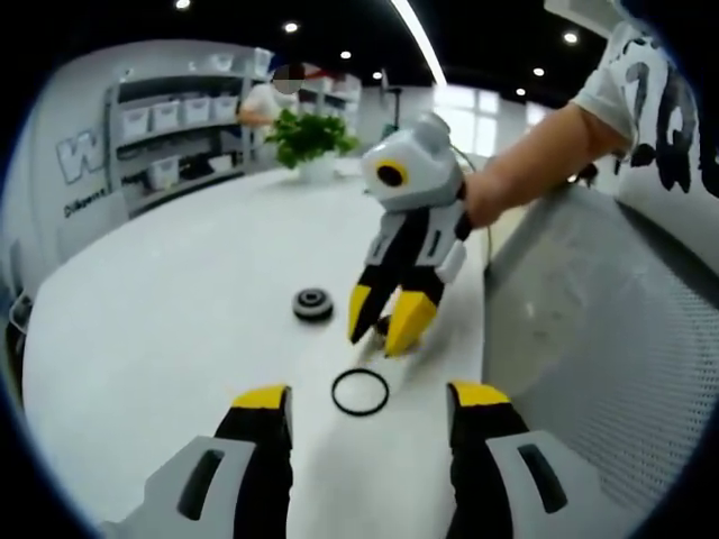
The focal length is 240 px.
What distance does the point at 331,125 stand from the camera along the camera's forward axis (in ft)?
2.451

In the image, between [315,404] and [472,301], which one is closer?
[315,404]

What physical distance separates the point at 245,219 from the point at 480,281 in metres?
0.510

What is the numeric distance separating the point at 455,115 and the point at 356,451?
5.084 m

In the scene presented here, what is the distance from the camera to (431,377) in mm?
183

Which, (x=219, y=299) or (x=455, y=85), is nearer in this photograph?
(x=219, y=299)

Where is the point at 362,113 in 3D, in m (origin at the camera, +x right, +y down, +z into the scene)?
(-0.068, -3.336, 4.085)

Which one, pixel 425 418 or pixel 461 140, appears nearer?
pixel 425 418

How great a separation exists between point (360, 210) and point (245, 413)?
53.6cm

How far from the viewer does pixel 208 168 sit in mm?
1920

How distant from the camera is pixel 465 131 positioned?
12.137 ft

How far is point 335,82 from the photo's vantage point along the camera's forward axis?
3.105 metres

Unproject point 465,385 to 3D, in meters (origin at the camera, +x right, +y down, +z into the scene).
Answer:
(0.047, 0.052, 0.098)

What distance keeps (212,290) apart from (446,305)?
0.296m

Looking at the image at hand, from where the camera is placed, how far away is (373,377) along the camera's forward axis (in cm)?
18.3

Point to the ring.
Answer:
(360, 391)

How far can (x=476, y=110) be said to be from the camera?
3448 mm

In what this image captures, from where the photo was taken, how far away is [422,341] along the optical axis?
0.219 meters
